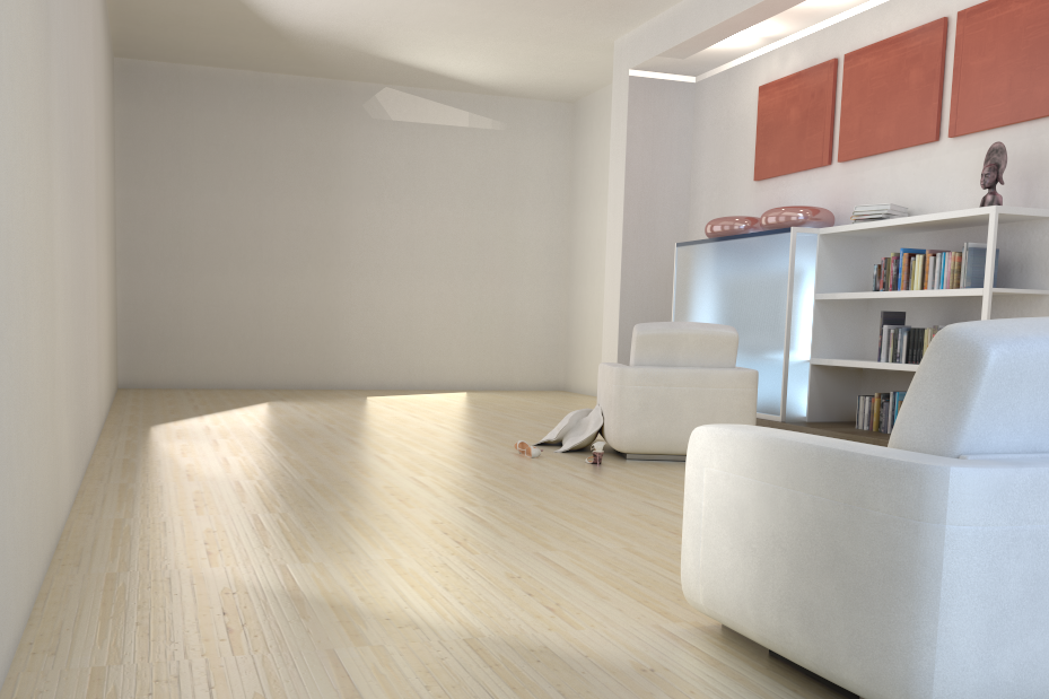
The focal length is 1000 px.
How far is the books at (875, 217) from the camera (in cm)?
690.1
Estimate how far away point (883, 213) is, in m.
6.896
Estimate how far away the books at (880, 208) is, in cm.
690.5
